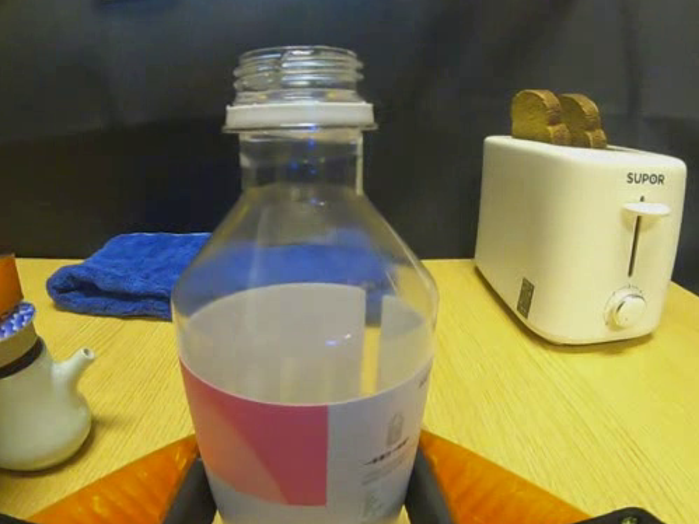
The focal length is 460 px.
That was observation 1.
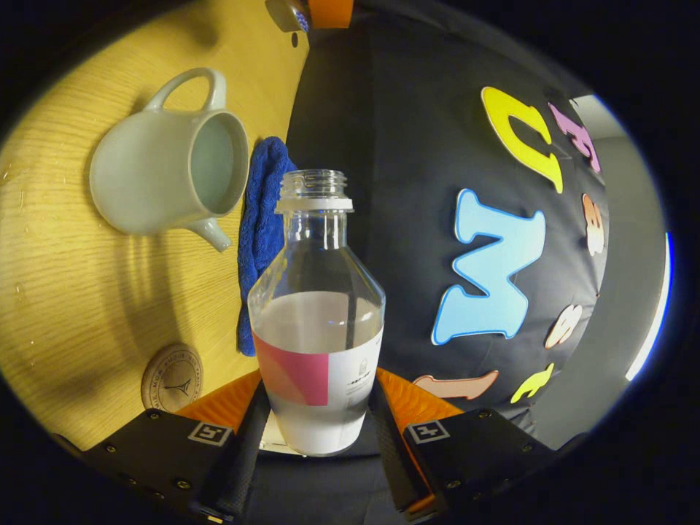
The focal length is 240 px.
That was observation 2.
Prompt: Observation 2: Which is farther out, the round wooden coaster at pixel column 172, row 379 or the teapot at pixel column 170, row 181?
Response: The round wooden coaster

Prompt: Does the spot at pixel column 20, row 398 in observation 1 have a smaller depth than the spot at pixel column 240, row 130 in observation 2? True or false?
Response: False

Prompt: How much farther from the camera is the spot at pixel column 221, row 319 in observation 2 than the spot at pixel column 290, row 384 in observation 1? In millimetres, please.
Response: 166 millimeters

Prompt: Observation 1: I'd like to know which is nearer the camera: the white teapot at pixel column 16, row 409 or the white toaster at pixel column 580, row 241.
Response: The white teapot

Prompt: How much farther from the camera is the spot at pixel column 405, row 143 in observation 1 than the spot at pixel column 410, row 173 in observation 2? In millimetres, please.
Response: 64 millimeters

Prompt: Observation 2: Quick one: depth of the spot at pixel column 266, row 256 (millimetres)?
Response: Approximately 300 millimeters

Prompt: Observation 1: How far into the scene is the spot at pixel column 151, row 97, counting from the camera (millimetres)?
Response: Approximately 435 millimeters

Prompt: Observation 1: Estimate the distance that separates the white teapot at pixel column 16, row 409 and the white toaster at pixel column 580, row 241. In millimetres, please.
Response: Approximately 351 millimeters

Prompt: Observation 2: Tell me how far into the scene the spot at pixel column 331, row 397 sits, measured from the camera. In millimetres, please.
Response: Approximately 77 millimeters

